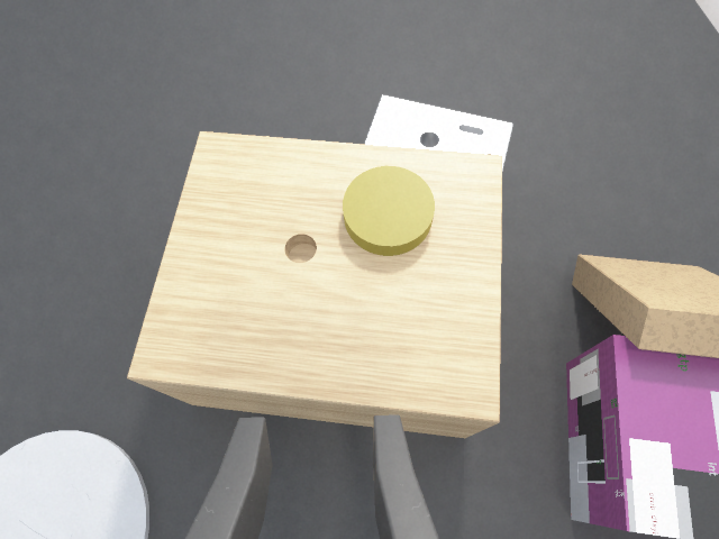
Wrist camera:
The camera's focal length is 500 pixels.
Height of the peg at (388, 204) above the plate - 0.9 centimetres
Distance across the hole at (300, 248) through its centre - 1.3 centimetres
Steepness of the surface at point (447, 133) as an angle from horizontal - 0 deg
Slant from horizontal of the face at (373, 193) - 0 deg
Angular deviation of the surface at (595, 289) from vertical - 0 deg
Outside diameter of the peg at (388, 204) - 3.6 centimetres
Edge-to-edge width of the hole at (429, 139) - 1.0 centimetres
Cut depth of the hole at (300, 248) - 0.9 centimetres
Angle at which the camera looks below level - 67 deg
